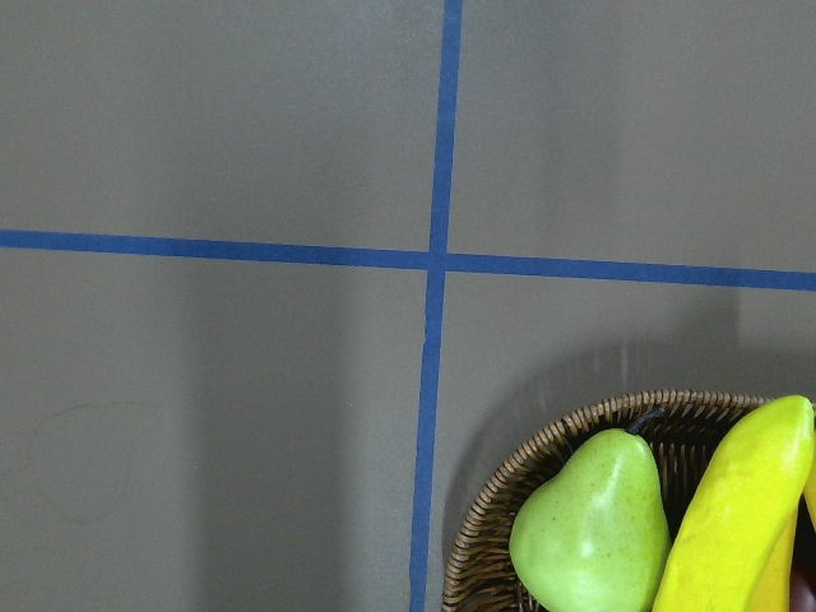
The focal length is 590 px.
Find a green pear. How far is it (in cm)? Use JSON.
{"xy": [590, 542], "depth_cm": 26.3}
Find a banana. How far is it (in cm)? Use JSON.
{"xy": [749, 490], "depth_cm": 23.9}
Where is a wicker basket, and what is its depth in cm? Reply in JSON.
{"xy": [480, 576], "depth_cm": 30.9}
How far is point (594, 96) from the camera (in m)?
0.319
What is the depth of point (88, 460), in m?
0.340
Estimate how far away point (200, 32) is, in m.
0.323
